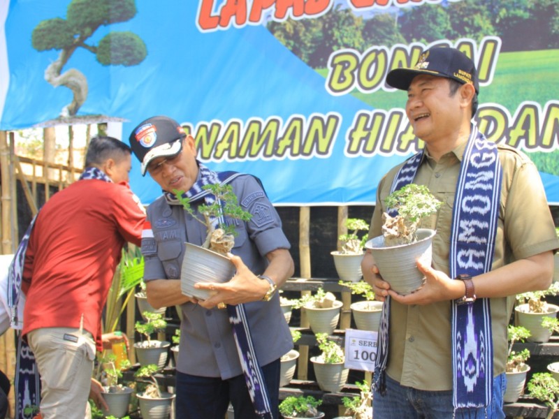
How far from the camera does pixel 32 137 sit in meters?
19.8

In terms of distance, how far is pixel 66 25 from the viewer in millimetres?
4570

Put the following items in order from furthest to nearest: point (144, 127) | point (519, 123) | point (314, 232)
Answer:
point (314, 232)
point (519, 123)
point (144, 127)

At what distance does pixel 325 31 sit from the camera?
383 centimetres

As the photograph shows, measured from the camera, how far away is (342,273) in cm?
374

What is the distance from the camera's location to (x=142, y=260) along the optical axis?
4242 millimetres

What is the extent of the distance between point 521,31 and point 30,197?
3.82 meters

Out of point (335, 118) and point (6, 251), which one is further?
point (6, 251)

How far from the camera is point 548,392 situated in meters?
3.29

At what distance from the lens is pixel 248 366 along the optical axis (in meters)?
2.10

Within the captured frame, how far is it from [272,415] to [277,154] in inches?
80.1

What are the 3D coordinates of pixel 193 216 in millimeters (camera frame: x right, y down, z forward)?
(-308, 26, 2166)

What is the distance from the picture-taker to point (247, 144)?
3.97 meters

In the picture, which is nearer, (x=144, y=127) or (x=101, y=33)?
(x=144, y=127)

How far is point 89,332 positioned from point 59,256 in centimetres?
41

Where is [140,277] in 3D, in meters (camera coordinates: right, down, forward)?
(-0.96, 0.47, 4.16)

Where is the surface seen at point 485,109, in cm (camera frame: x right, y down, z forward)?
(117, -57, 344)

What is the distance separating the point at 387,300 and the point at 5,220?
378 centimetres

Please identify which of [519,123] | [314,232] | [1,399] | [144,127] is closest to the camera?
[144,127]

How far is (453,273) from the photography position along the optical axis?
1.71 meters

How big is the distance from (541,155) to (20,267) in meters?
2.85

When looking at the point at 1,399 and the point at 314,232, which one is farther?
the point at 314,232

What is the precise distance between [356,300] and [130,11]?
8.59 ft
